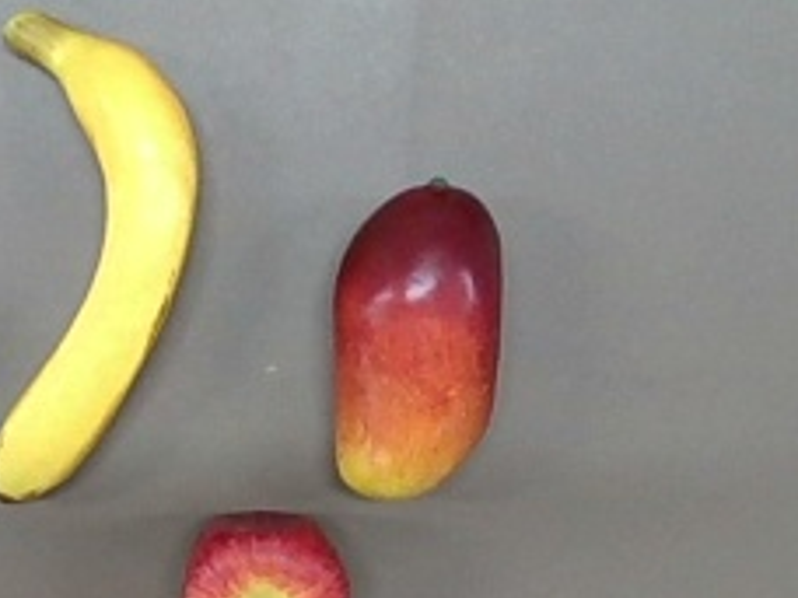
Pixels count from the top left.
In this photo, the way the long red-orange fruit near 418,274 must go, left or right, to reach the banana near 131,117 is left.
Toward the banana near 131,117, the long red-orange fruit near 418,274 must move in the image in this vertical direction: up.
